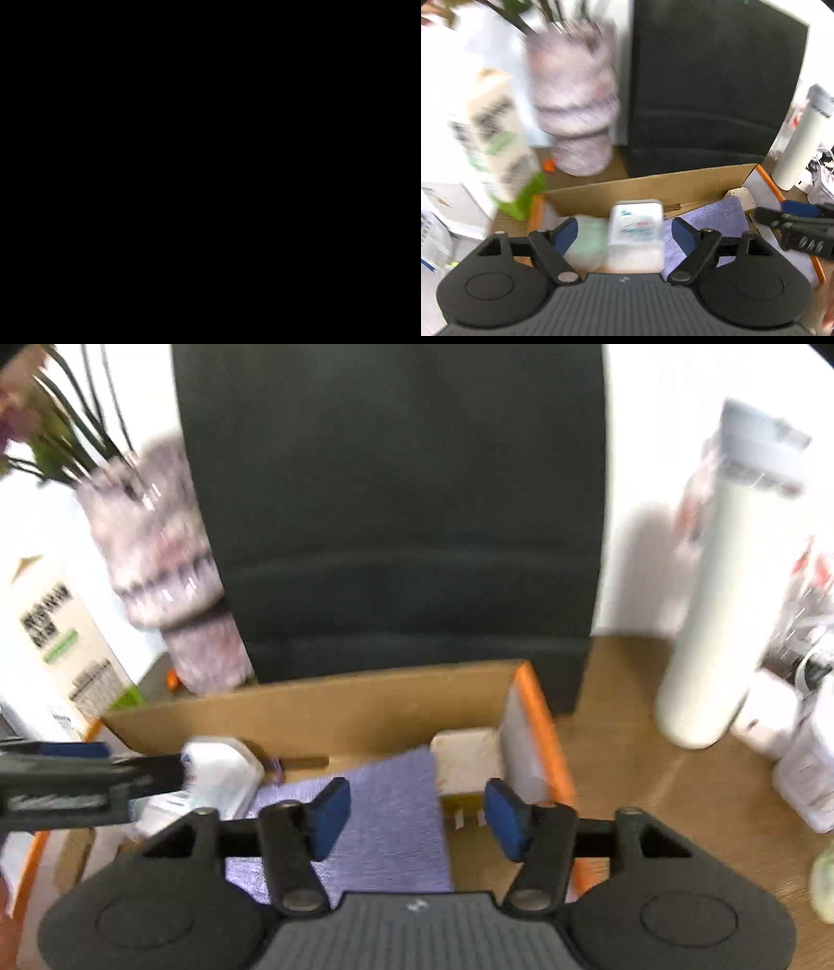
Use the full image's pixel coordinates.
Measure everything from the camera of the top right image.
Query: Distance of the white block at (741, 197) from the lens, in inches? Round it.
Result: Depth: 10 in.
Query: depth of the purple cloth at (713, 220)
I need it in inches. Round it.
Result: Close to 10 in.
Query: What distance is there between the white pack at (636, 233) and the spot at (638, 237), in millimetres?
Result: The distance is about 6 mm.
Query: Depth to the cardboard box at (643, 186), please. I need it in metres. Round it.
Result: Looks like 0.24 m.
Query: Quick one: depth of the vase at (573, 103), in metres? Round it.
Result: The vase at (573, 103) sits about 0.21 m away.
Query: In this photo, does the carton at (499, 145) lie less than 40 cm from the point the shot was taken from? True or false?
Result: true
